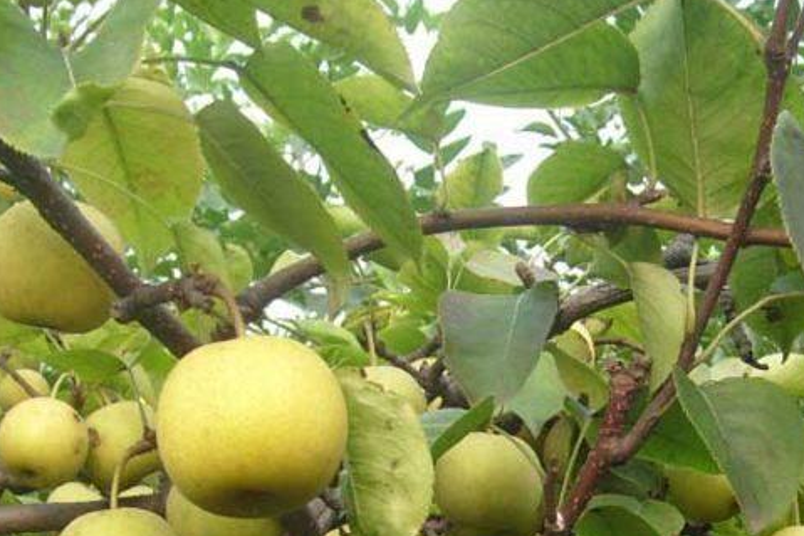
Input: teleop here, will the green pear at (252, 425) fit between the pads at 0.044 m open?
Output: no
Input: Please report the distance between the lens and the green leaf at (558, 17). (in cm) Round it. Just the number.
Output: 93
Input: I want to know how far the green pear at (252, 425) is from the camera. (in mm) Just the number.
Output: 808
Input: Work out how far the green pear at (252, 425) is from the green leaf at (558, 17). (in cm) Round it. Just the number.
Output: 24
